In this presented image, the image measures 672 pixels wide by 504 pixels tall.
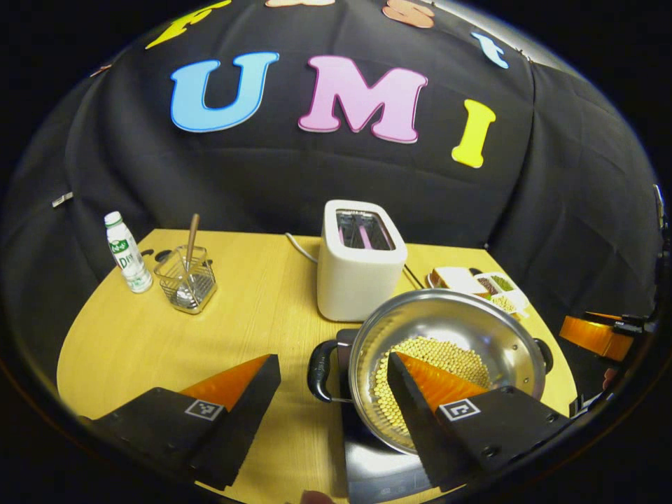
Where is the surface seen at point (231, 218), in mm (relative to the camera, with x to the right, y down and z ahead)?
(-350, -128, 687)

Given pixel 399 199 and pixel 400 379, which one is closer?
pixel 400 379

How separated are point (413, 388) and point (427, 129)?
0.757 meters

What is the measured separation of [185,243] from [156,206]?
0.238m

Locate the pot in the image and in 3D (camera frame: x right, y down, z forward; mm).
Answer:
(446, 364), at (162, 184, 259)

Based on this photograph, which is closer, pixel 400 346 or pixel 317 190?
pixel 400 346

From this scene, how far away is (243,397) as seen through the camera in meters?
0.078

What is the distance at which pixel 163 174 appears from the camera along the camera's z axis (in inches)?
20.85

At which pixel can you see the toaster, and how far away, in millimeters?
[361,269], 314 millimeters

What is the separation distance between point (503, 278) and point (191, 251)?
788 mm

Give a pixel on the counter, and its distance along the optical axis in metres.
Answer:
(166, 342), 0.280 metres

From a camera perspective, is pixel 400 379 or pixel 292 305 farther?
pixel 292 305

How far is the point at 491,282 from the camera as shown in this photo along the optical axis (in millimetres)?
496

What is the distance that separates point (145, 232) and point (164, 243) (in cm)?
22.9

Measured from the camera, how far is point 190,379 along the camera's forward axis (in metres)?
0.237

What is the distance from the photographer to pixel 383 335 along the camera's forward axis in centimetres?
27.1

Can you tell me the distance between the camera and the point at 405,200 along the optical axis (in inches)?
28.73

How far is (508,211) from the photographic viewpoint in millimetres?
795

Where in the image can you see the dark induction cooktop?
(376,468)

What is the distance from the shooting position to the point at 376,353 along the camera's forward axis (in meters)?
0.256

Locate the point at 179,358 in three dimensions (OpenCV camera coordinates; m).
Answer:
(-0.259, 0.198, 0.264)
